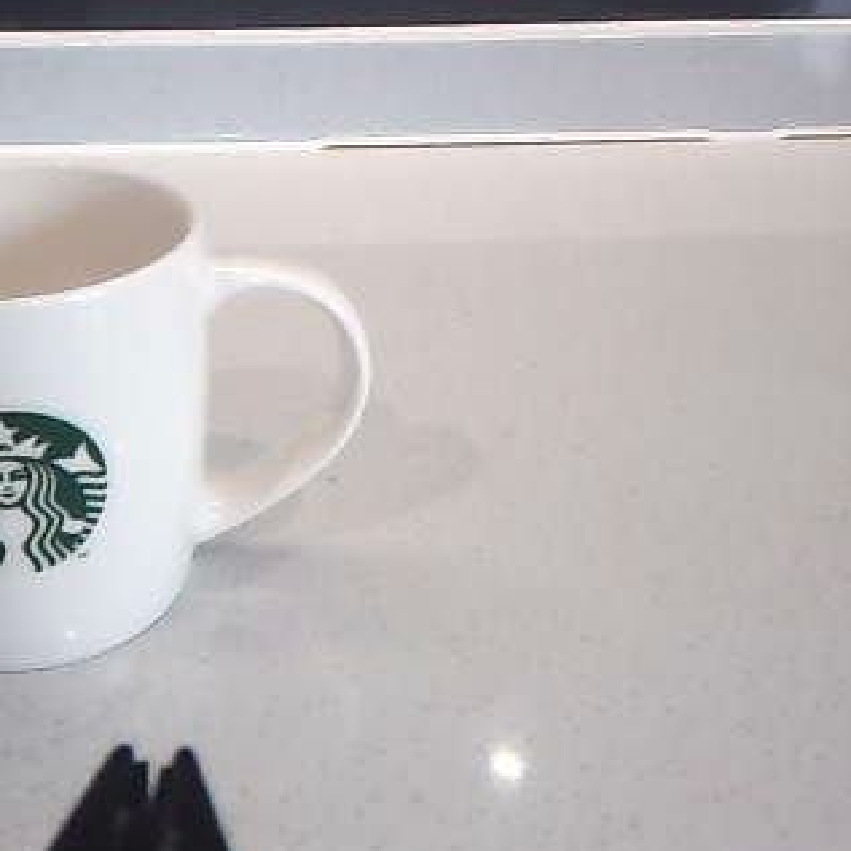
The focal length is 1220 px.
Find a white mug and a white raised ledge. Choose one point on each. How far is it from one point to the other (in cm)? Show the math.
White mug: pixel (6, 417), depth ≈ 23.8 cm
White raised ledge: pixel (283, 84), depth ≈ 58.1 cm
Gap across the image ≈ 14.5 cm
Depth gap = 58.1 − 23.8 = 34.3 cm
Total distance = √(gap across the image² + depth gap²) = √(14.5² + 34.3²) = 37.2 cm
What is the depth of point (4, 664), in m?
0.27
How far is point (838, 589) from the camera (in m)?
0.29
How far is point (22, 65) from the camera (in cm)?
57.3
